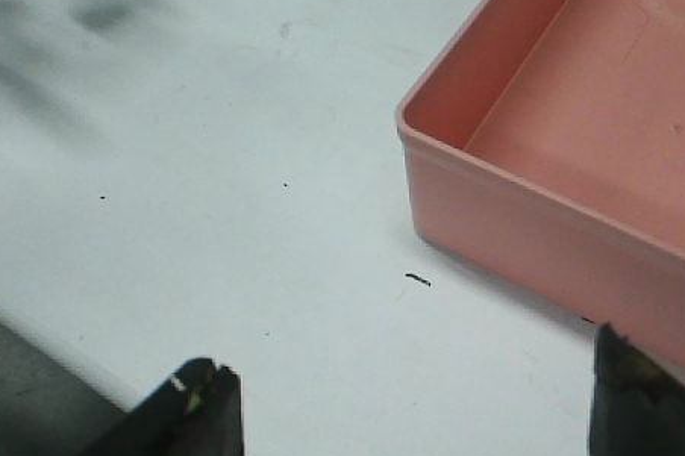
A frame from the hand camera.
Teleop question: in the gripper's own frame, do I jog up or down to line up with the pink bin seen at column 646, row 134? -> down
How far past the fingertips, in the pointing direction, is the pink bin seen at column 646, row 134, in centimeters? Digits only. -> 36.1
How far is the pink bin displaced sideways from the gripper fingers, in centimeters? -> right: 15.2
